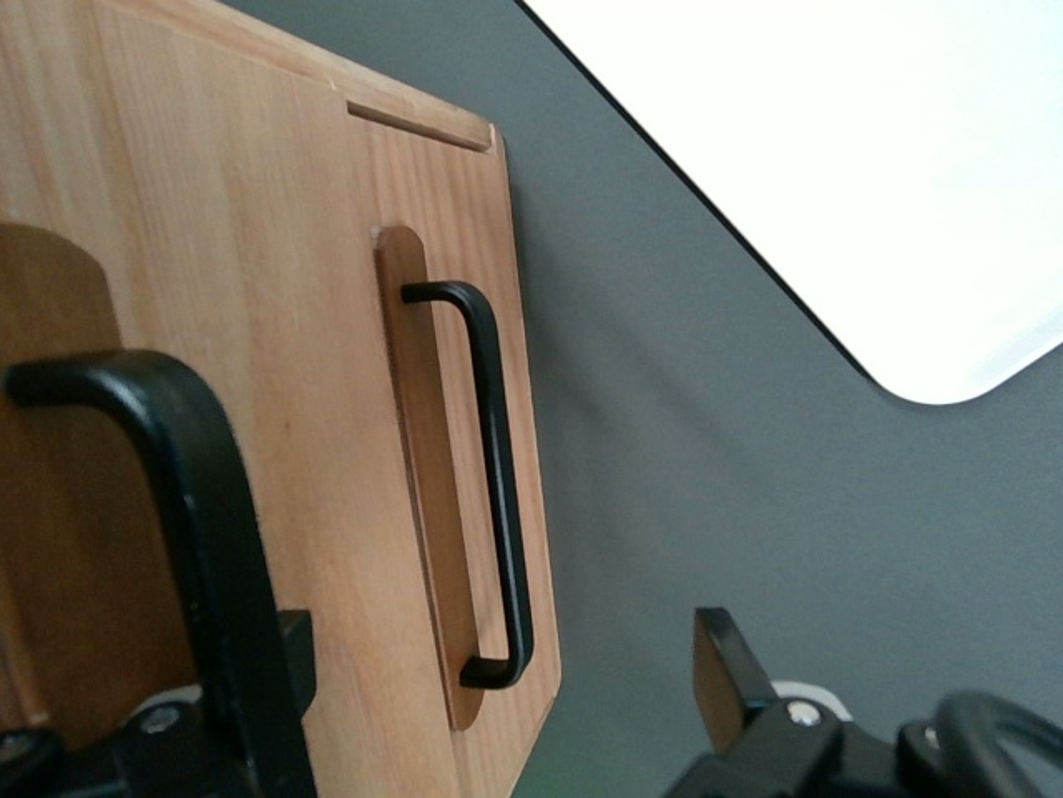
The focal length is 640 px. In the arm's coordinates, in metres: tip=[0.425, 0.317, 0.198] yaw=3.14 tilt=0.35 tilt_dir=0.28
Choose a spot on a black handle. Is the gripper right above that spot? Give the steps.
Black handle: pixel (489, 674)
Spot straight below the gripper: (654, 410)
Gap right in the picture ≈ -0.044 m
Gap up in the picture ≈ -0.083 m
Picture right, in the arm's axes = (cos(yaw), sin(yaw)) = (cos(3.14), sin(3.14)) = (-1.000, 0.002)
Picture up, in the arm's axes = (-sin(yaw), cos(yaw)) = (-0.002, -1.000)
Move = gap right * picture right + gap up * picture up = -0.044 * (-1.000, 0.002) + (-0.083) * (-0.002, -1.000) = (0.044, 0.083) m
Goal = tip + move = (0.425, 0.317) + (0.044, 0.083) = (0.469, 0.400) m
Length of the move = sqrt(0.044^2 + 0.083^2) = 0.094 m
Lined up (within 0.02 m)? 0.094 >= 0.02, so no
